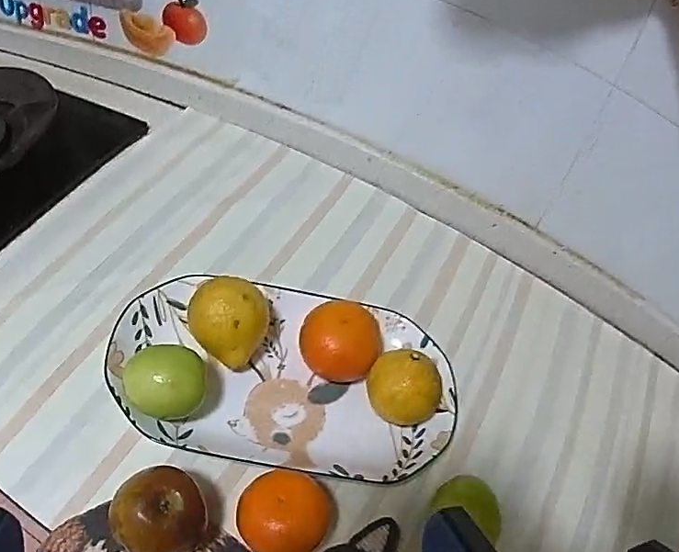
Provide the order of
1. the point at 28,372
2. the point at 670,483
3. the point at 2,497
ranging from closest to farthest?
the point at 2,497 → the point at 28,372 → the point at 670,483

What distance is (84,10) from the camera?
629 mm

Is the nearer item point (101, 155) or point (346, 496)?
point (346, 496)

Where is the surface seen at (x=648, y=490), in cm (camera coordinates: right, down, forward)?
(31.1, 18.9, 46.0)

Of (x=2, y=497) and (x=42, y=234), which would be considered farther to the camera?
(x=42, y=234)

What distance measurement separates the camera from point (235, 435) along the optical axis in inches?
15.62

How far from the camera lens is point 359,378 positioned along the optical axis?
1.419ft

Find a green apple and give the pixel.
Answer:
(166, 381)

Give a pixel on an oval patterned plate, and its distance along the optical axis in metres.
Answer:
(364, 453), 0.411 metres

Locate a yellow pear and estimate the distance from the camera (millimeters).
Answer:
[228,321], 400 millimeters

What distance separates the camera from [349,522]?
15.12 inches

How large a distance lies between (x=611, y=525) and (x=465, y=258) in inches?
11.94

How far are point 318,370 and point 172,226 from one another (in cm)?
21.6

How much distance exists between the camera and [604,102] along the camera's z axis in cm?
45.4

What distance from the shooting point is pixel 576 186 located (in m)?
0.52

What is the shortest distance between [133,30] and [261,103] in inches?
7.66

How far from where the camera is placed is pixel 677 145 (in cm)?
44.0

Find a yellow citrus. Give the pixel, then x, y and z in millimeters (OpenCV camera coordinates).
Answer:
[402,386], at (47, 78, 402)

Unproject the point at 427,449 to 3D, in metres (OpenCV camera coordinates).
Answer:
(0.070, 0.129, 0.411)

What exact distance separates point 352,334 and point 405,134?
256mm

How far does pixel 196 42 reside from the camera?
607 millimetres
